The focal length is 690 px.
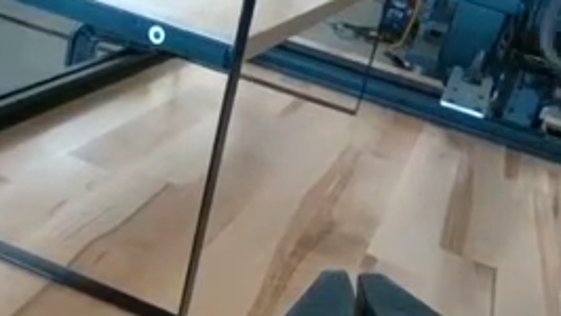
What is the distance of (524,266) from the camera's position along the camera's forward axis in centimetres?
48.6

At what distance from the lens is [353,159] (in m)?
0.579

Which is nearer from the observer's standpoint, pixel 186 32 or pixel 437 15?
pixel 186 32

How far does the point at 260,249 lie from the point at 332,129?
219 mm

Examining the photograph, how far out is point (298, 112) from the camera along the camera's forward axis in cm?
64.2

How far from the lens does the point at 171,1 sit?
321 millimetres

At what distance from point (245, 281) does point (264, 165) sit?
0.152m

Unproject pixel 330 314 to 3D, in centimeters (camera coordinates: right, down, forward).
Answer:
(0.6, 2.0, 8.7)

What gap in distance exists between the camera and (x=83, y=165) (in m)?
0.475

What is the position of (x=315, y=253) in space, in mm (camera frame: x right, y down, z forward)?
(23, 62, 441)

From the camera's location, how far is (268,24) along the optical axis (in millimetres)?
378

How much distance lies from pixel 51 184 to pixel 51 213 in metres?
0.034

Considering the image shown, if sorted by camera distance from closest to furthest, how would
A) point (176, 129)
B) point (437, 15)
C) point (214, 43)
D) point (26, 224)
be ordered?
1. point (214, 43)
2. point (26, 224)
3. point (176, 129)
4. point (437, 15)

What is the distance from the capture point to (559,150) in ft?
2.279

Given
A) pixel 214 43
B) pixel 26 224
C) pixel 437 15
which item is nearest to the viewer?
pixel 214 43

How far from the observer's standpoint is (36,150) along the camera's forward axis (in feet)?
1.576

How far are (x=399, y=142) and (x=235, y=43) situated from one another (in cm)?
37.4

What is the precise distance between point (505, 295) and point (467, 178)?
0.166 m

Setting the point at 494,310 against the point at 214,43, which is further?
the point at 494,310

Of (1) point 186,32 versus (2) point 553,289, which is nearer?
(1) point 186,32

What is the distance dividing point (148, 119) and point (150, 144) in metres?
0.040

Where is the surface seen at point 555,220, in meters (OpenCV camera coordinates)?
(0.229, 0.052, 0.560)

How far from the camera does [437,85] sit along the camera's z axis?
768mm
